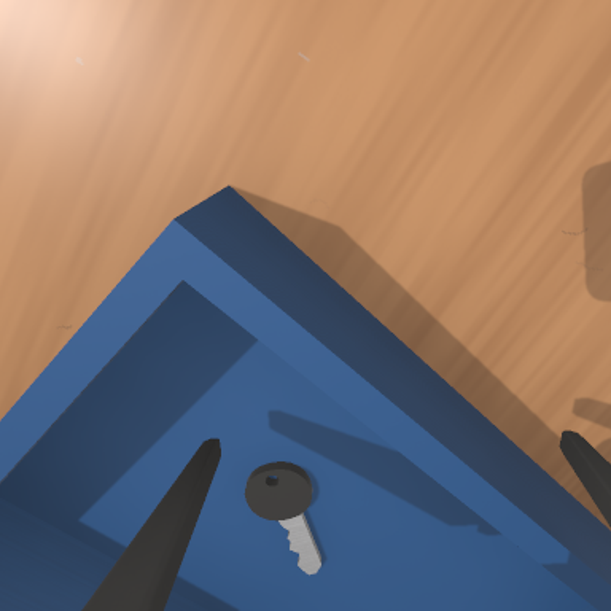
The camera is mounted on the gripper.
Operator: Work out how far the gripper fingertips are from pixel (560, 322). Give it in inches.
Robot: about 2.2 in
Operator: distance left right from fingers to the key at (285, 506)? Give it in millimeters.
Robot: left 29 mm
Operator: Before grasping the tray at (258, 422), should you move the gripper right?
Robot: no
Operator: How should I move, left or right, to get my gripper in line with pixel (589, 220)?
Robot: right
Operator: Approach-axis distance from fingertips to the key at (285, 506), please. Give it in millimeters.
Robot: about 15 mm
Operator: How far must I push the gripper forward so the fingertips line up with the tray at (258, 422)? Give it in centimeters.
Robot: about 1.8 cm
